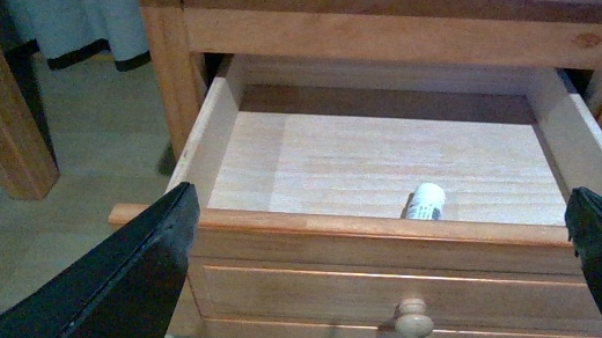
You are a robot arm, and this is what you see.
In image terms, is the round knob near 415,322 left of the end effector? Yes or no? no
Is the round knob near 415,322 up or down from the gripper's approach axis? Move down.
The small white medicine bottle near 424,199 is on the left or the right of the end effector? That's right.
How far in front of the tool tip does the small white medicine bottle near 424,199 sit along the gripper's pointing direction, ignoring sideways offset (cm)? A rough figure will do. 22 cm ahead.
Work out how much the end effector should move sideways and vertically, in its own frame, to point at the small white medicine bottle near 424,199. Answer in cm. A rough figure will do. Shift 6 cm right and 20 cm down.
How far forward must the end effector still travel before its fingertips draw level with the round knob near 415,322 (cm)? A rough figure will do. 11 cm more.
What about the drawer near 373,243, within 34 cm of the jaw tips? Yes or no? yes
